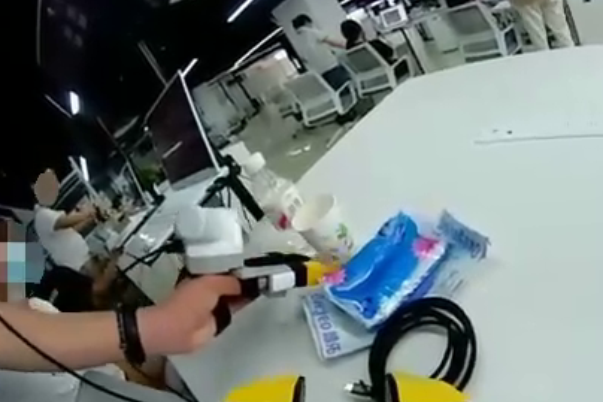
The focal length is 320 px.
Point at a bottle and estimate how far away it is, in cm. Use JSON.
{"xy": [276, 195], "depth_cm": 42.5}
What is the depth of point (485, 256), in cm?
29.1
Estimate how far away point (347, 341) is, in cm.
31.1
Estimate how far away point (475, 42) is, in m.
2.122
